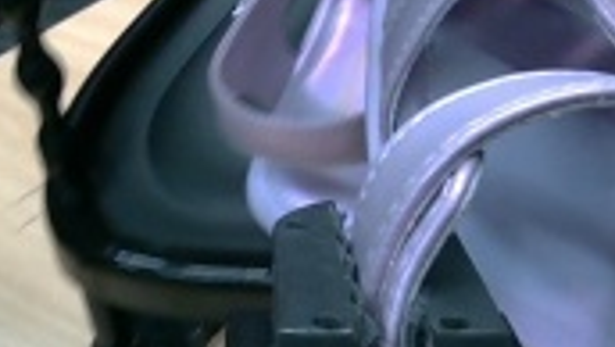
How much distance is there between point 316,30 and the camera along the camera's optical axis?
0.254m

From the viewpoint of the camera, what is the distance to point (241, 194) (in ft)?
0.910

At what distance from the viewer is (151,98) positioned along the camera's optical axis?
0.998ft

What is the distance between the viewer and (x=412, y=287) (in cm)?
9.0

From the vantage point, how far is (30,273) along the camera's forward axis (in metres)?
0.394

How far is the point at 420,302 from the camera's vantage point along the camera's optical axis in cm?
8.8

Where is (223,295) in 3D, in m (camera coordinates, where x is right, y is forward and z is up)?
(-0.027, 0.244, -0.039)

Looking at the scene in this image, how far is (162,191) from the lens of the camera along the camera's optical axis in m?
0.286

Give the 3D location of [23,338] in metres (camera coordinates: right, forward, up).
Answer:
(-0.134, 0.359, -0.078)

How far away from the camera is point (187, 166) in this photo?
28.9 centimetres

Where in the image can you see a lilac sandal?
(530, 148)
